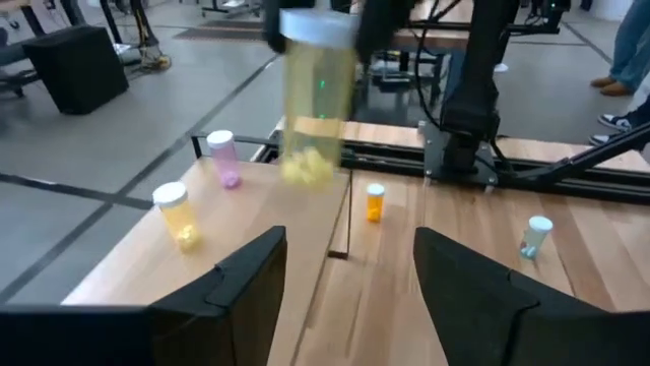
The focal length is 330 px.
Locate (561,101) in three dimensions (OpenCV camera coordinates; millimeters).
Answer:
(1903, -685, 2645)

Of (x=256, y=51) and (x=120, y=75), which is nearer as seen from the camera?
(x=120, y=75)

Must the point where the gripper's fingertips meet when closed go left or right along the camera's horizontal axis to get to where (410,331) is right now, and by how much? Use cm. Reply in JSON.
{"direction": "right", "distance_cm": 8.7}

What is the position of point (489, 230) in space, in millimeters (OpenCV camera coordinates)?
(246, 68, 497)

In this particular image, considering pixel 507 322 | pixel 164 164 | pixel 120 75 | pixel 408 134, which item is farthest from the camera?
pixel 120 75

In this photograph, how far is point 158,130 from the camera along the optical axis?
2450 millimetres

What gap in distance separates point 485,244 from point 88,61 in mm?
3273

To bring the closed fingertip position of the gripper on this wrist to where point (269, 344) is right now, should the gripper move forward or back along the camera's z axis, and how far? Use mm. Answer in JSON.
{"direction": "back", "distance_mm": 24}

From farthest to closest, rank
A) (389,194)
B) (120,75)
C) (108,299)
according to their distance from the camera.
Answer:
(120,75) → (389,194) → (108,299)

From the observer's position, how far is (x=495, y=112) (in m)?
0.52

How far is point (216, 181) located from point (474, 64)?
1.319 ft

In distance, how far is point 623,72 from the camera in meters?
2.59

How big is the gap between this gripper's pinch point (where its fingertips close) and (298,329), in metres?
0.16

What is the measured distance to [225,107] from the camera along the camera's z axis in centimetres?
272.7

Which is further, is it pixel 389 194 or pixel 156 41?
pixel 156 41

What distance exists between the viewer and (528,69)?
3.19m

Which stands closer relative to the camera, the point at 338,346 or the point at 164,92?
the point at 338,346

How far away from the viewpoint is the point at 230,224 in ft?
1.07

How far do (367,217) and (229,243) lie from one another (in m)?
0.27

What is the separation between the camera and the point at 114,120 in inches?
102.29

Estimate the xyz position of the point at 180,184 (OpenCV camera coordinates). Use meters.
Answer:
(-0.124, -0.001, 0.277)

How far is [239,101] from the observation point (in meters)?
2.81

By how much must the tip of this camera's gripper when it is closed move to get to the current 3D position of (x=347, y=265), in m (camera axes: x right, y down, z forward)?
(0.019, 0.092, 0.347)

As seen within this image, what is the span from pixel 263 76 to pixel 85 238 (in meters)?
2.16

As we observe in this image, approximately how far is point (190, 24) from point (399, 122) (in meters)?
3.96

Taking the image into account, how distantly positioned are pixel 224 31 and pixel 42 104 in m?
2.43

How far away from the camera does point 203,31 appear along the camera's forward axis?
451.6 cm
